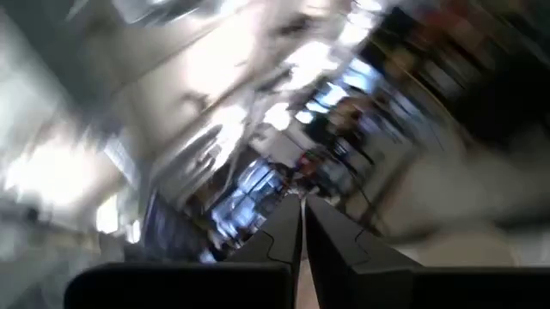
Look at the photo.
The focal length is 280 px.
Between the surface at (477, 239) and the surface at (415, 275), what's the distance, in mm? No need to be exact. Use a full sentence. Answer: The segment joining the surface at (477, 239) and the surface at (415, 275) has a length of 459 mm.
Between the surface at (326, 215) and the surface at (534, 256), what's the distance, in mm? No need to be exact. Use a full sentence. Answer: The segment joining the surface at (326, 215) and the surface at (534, 256) has a length of 366 mm.
Between the surface at (269, 232) and the surface at (503, 251), what's the distance, in mm? No need to be exact. Use a full sentence. Answer: The segment joining the surface at (269, 232) and the surface at (503, 251) has a length of 409 mm.
Depth estimate for the surface at (506, 263), please. Give it in mm. No need to be exact. Use a full sentence. Answer: The estimated depth of the surface at (506, 263) from the camera is 327 mm.
What's the distance from my viewpoint to the surface at (534, 256), in mm? No need to be exact. Use a full sentence. Answer: The z-distance from the camera to the surface at (534, 256) is 309 mm.
what depth is the surface at (415, 275) at
Give it in mm. No need to be exact. Tell me briefly. Answer: The camera depth at the surface at (415, 275) is 39 mm.
Find out if the surface at (326, 215) is farther than 200 mm from the camera
(yes/no) Answer: No.
